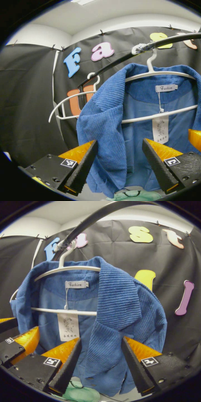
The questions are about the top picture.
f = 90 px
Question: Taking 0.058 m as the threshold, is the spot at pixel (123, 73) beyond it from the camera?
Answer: yes

